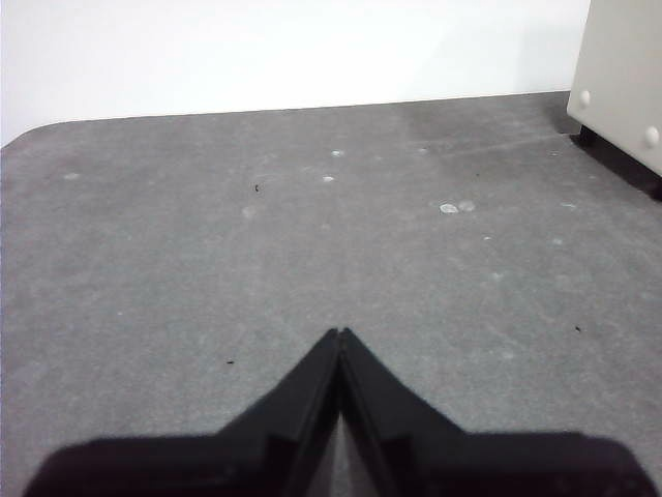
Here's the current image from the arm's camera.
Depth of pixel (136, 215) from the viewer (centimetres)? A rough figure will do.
44 centimetres
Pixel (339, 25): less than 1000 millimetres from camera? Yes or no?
yes
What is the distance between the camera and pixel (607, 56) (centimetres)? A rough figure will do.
47 centimetres
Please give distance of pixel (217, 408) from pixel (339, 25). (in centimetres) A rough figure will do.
56 centimetres
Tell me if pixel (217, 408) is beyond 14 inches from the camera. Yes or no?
no
